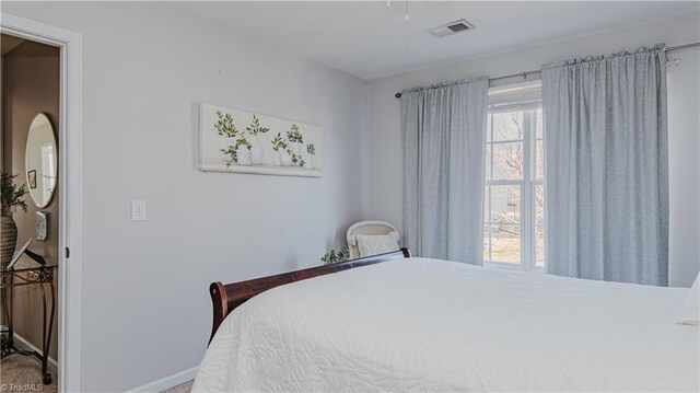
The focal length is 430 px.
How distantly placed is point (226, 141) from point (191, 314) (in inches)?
45.2

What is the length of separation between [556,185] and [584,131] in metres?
0.42

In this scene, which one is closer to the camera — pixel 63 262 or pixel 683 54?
pixel 63 262

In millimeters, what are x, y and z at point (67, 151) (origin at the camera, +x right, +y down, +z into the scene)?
(-1432, -227, 2182)

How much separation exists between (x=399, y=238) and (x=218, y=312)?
8.08 feet

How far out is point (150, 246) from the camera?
2.53 metres

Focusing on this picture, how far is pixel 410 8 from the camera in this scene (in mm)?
2674

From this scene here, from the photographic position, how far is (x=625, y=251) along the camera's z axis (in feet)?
9.43

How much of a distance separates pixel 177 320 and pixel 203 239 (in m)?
0.52

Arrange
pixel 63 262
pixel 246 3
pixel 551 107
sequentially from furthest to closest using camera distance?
pixel 551 107 → pixel 246 3 → pixel 63 262

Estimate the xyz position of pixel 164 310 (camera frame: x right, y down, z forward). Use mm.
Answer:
(-1123, 689, 2609)

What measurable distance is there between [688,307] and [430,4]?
204 centimetres

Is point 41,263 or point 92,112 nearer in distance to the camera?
point 92,112

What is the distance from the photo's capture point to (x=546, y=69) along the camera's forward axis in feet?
10.6

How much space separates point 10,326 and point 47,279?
114 cm

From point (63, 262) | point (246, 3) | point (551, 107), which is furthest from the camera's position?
point (551, 107)

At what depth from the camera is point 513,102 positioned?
345 centimetres

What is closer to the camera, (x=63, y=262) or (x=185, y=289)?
(x=63, y=262)

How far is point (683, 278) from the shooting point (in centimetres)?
276

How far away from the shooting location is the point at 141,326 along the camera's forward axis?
8.21 feet

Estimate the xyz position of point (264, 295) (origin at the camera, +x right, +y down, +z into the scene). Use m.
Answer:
(-0.35, 0.40, 1.75)

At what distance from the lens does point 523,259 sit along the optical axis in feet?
11.2

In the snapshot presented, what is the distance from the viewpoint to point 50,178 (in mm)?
2994
